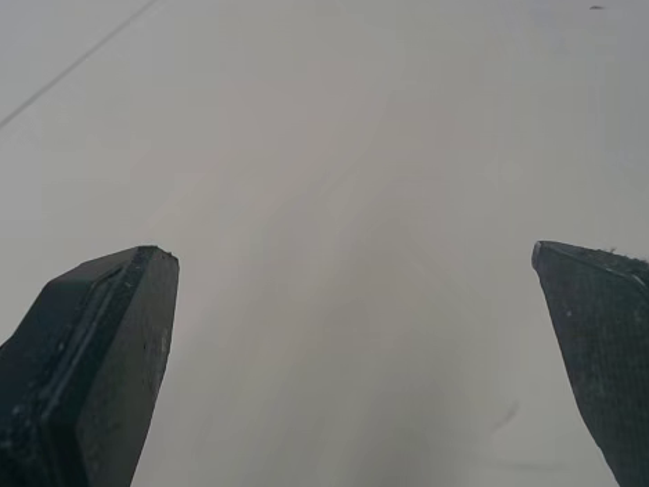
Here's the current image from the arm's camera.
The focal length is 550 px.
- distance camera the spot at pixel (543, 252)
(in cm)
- Measured from the camera, the spot at pixel (543, 252) is 10.1 cm away.
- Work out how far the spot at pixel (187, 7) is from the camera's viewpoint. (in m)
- From the lens, the spot at pixel (187, 7) is about 0.331 m away.
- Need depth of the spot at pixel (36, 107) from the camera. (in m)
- In camera coordinates, the spot at pixel (36, 107) has a depth of 0.281 m.
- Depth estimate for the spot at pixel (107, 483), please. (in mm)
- Looking through the camera, the spot at pixel (107, 483) is about 66 mm away.
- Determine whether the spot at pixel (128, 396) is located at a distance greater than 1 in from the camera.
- Yes
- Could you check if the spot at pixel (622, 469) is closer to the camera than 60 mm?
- No
